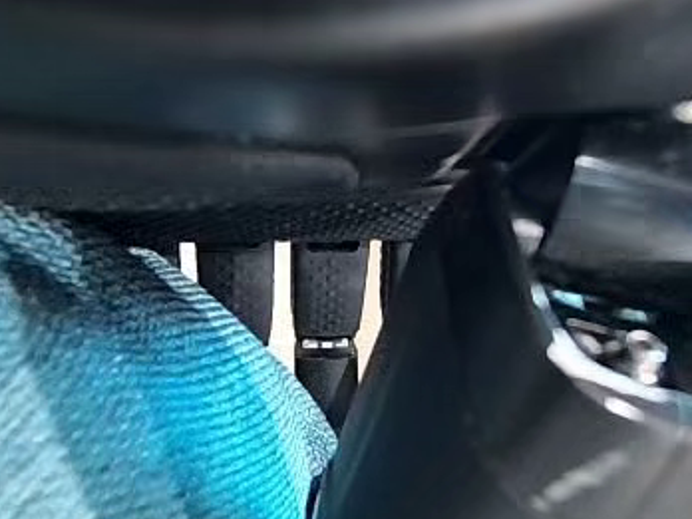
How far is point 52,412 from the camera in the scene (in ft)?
0.216

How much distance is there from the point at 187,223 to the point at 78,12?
0.035 m

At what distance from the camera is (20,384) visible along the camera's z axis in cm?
6.4

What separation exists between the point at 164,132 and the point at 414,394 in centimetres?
3.9

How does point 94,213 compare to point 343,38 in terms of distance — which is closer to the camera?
point 343,38

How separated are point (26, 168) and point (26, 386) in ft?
0.083

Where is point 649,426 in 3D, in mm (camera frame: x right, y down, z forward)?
(27, 15, 56)

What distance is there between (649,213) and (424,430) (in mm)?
33

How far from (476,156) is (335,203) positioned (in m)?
0.019

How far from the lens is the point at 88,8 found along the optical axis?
0.047 meters

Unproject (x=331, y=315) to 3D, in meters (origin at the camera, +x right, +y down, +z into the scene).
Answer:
(-0.004, 0.013, 0.137)

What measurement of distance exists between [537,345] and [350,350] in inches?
3.39

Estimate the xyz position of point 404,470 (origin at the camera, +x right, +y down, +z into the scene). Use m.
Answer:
(0.007, 0.024, 0.068)

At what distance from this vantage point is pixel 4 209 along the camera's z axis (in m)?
0.067

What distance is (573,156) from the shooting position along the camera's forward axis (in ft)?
0.211

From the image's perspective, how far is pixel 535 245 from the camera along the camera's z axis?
0.222ft

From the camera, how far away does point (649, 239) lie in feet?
0.224

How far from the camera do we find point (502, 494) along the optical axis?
61 mm

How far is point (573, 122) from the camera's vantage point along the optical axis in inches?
2.53
